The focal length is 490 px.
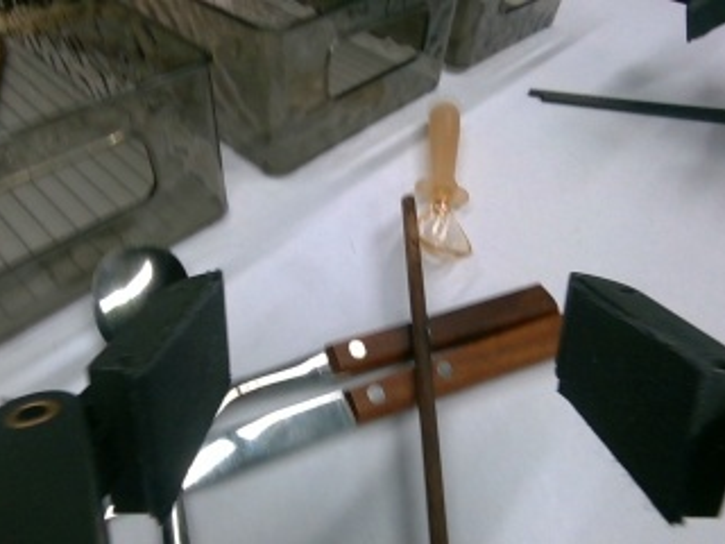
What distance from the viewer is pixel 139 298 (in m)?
0.182

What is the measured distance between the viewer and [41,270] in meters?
0.174

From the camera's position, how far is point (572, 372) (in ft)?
0.308

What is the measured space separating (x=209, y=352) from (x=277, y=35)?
0.158 m

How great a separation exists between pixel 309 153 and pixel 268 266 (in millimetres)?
76

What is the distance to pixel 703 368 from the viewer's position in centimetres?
6.5

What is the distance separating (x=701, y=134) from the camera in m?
0.326

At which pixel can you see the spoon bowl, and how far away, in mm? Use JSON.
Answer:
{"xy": [134, 282], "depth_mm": 185}

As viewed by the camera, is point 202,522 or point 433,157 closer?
point 202,522

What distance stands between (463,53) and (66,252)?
28.0 centimetres

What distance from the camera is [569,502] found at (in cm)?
16.4

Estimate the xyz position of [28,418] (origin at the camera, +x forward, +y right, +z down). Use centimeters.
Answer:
(6.3, -4.4, 1.9)

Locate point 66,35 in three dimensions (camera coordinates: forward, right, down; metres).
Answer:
(0.265, -0.163, -0.130)

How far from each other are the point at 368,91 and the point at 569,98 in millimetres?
153

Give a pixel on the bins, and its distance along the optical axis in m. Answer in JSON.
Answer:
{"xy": [41, 193], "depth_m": 0.230}

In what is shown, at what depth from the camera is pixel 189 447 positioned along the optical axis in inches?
3.17

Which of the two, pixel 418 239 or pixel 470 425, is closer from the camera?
pixel 470 425

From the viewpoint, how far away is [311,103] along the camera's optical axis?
0.787 feet

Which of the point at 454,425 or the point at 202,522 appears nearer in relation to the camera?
the point at 202,522
